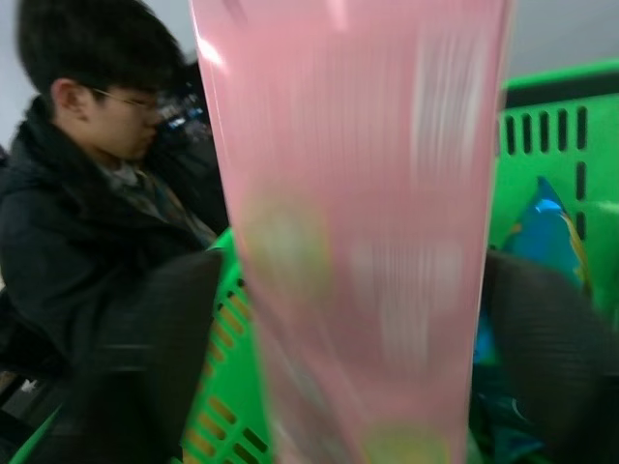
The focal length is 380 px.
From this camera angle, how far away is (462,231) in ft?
0.24

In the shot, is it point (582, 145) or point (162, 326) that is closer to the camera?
point (162, 326)

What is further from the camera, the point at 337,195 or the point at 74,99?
the point at 74,99

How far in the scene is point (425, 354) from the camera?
84 millimetres

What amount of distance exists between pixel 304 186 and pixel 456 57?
35 mm

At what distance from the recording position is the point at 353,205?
73 millimetres

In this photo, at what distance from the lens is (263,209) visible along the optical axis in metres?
0.08

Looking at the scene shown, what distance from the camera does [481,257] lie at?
77 mm

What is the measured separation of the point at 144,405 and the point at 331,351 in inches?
1.60

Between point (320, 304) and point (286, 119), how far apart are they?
39mm

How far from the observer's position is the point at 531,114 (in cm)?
30.4

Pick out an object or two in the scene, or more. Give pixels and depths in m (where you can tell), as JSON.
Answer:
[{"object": "pink carton", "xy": [368, 241], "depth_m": 0.075}, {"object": "blue packet", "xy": [543, 222]}]

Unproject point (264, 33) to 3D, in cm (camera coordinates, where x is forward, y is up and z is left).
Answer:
(6.9, 3.7, 0.8)

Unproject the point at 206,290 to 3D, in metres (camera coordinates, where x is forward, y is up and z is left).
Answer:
(0.088, -0.013, 0.024)

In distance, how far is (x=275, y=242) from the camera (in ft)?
0.27

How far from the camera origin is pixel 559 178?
314mm

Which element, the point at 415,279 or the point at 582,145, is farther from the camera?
the point at 582,145
